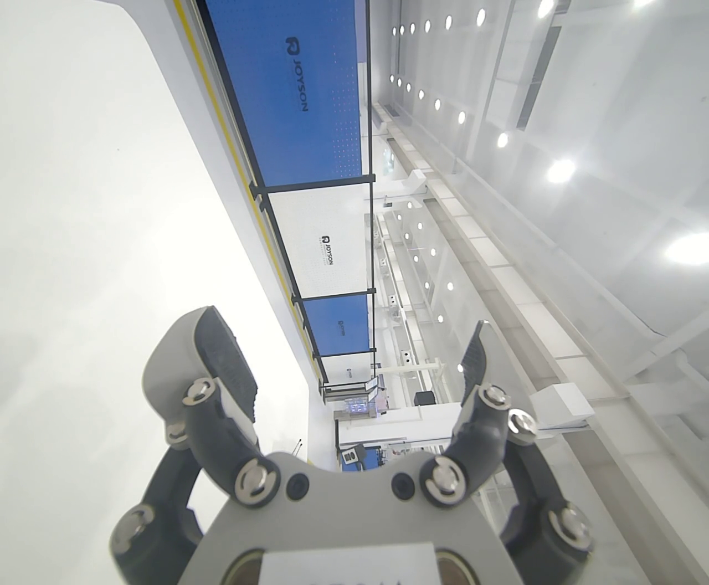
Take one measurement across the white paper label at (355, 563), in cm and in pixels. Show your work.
True size ≈ 3.4 cm
Opposite edges: (262, 563), (436, 563)
Size in pixels = 436 - 262 = 174 px
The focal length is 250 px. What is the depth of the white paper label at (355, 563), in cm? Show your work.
Distance = focal length × true size / size in pixels = 250 × 3.4 / 174 = 4.9 cm
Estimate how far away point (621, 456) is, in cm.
253.4
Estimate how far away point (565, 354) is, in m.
3.27
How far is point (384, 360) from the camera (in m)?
5.36
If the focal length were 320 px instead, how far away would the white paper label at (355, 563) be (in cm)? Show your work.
Distance = focal length × true size / size in pixels = 320 × 3.4 / 174 = 6.3 cm
